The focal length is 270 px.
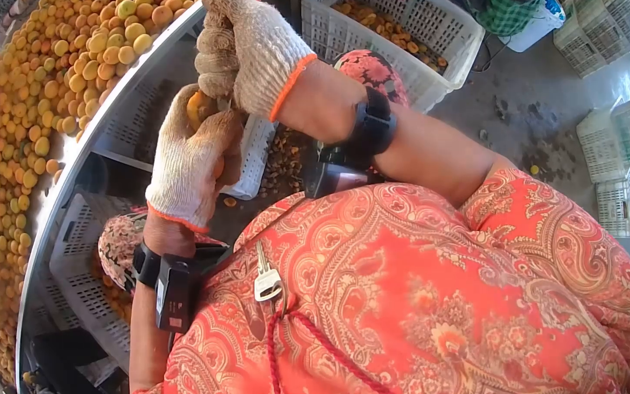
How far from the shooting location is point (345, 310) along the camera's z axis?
139 mm

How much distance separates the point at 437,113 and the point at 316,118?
2.803ft

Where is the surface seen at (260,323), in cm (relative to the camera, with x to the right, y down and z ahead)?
(-3.7, 8.8, 16.7)

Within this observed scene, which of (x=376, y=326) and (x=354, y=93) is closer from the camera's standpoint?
(x=376, y=326)

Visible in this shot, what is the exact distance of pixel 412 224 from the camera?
16.1 cm

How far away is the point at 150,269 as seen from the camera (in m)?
0.201

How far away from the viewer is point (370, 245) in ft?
0.503

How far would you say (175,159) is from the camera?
0.188 meters

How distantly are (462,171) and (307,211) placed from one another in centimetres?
14.2

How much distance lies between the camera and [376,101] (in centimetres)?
19.1

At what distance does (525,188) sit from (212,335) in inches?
10.45

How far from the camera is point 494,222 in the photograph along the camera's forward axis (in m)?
0.170

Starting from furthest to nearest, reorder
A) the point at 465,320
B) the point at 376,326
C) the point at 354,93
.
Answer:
the point at 354,93 > the point at 376,326 > the point at 465,320

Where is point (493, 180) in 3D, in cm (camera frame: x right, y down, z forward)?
(16.1, -1.3, 20.2)

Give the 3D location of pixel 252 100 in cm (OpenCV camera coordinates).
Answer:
(-4.8, -7.3, 19.0)

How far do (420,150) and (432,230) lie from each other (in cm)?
7.8

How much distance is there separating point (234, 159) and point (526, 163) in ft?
3.897

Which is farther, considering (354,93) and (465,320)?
(354,93)

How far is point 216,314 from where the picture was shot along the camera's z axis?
0.580 feet

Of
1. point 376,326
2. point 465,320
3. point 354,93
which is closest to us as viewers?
point 465,320

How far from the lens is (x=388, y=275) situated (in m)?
0.141

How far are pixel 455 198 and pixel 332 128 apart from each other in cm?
12.7
